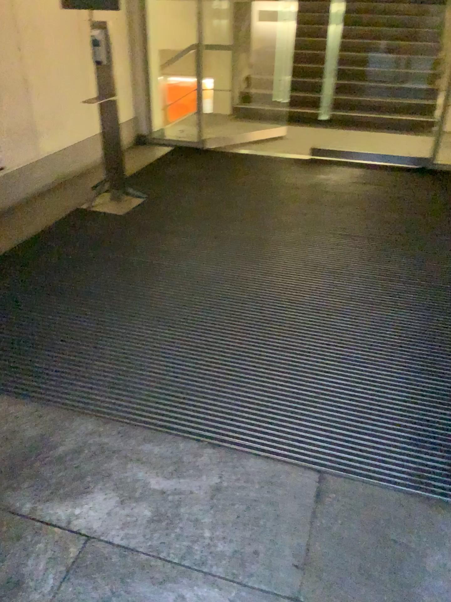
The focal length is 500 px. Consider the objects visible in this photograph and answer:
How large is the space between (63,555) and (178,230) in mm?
2536

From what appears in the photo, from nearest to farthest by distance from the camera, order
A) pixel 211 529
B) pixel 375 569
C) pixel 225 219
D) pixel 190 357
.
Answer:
pixel 375 569 → pixel 211 529 → pixel 190 357 → pixel 225 219

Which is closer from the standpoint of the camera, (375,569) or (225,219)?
(375,569)

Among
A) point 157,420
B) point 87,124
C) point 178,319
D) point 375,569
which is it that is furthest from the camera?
point 87,124

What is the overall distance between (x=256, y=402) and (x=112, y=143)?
281cm

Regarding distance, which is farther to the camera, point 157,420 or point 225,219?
point 225,219

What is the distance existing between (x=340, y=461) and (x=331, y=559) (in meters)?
0.40

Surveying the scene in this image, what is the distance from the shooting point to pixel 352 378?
2.30 meters

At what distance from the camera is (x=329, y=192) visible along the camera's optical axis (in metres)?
4.50

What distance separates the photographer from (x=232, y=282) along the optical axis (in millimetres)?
3066

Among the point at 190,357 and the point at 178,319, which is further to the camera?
the point at 178,319

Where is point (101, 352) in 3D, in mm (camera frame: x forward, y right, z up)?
(2424, -601, -283)

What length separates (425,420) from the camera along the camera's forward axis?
2057 millimetres

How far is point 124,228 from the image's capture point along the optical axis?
3.73 metres

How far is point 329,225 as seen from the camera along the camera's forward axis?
386 centimetres

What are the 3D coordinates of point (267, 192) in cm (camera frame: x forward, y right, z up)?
(447, 39, 91)

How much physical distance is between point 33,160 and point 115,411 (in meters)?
2.82

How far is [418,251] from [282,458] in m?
2.17

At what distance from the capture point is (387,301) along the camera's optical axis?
2896 mm

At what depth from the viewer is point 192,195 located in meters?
4.38

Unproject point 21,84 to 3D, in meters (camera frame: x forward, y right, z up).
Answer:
(3.83, -1.56, 1.61)

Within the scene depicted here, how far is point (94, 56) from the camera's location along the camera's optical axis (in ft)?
12.6

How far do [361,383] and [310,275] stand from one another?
1035 millimetres
